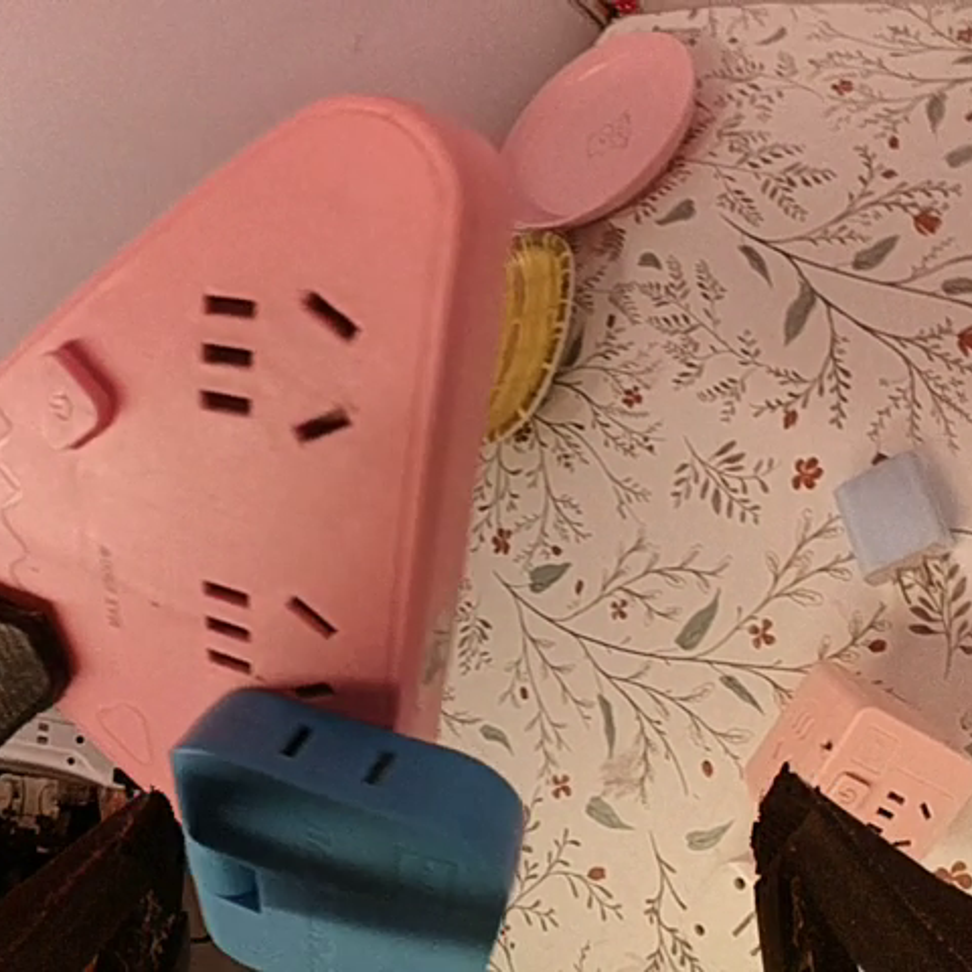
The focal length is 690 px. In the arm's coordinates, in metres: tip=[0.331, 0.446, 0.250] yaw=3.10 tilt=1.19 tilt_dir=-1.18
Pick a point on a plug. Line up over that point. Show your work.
Plug: pixel (347, 851)
Spot straight below the gripper: (470, 835)
Error right in the image ≈ -0.006 m
Error up in the image ≈ -0.003 m
Image right, in the arm's axes = (cos(yaw), sin(yaw)) = (cos(3.10), sin(3.10)) = (-0.999, 0.042)
Image up, in the arm's axes = (-sin(yaw), cos(yaw)) = (-0.042, -0.999)
Move = error right · image right + error up · image up = -0.006 · (-0.999, 0.042) + (-0.003) · (-0.042, -0.999) = (0.006, 0.003) m
Goal = tip + move = (0.331, 0.446) + (0.006, 0.003) = (0.337, 0.449) m
Distance to move = √(0.006² + 0.003²) = 0.007 m
Lined up already (within 0.02 m)? 0.007 < 0.02, so yes
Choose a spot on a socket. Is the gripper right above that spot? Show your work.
Socket: pixel (217, 408)
Spot straight below the gripper: (470, 835)
Error right in the image ≈ 0.009 m (as if seen from straight overhead; perspective puts the point's pixel left of the landing spot)
Error up in the image ≈ 0.048 m
Image right, in the arm's axes = (cos(yaw), sin(yaw)) = (cos(3.10), sin(3.10)) = (-0.999, 0.042)
Image up, in the arm's axes = (-sin(yaw), cos(yaw)) = (-0.042, -0.999)
Move = error right · image right + error up · image up = 0.009 · (-0.999, 0.042) + 0.048 · (-0.042, -0.999) = (-0.011, -0.048) m
Goal = tip + move = (0.331, 0.446) + (-0.011, -0.048) = (0.320, 0.398) m
Distance to move = √((-0.011)² + (-0.048)²) = 0.049 m
Lined up (within 0.02 m)? 0.049 ≥ 0.02, so no
